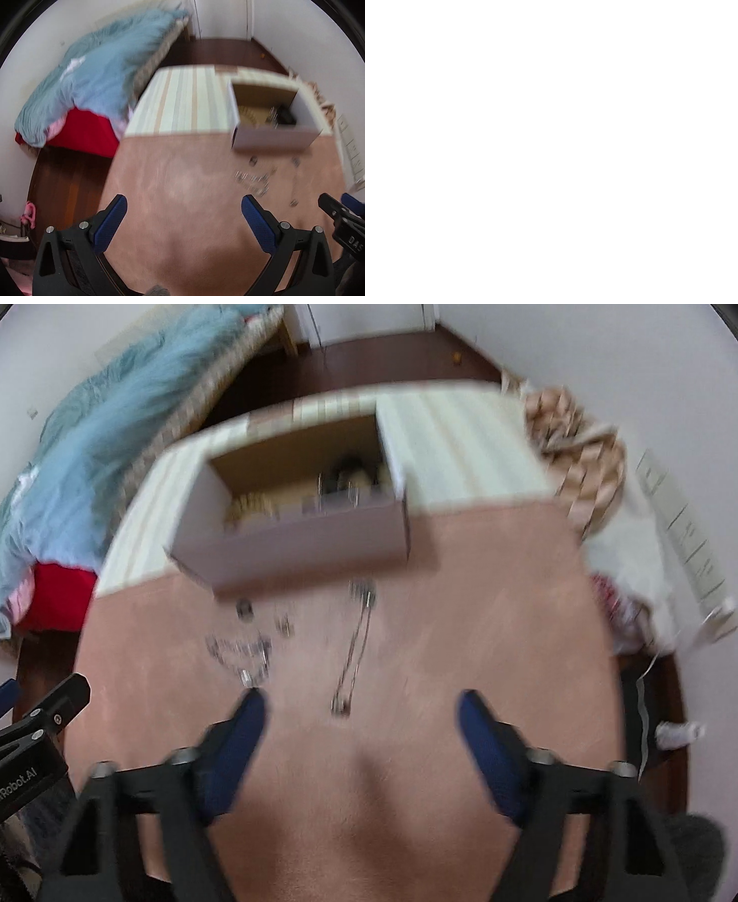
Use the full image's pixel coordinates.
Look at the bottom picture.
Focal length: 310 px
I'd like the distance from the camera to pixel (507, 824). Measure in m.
Roughly 0.146 meters.
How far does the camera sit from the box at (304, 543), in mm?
Roughly 213 millimeters.
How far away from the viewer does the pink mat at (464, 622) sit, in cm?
Roughly 21.0 centimeters.
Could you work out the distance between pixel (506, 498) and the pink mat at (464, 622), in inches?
Roughly 5.1 inches.
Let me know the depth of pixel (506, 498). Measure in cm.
Roughly 25.2 centimeters.
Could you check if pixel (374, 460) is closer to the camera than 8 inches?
No.
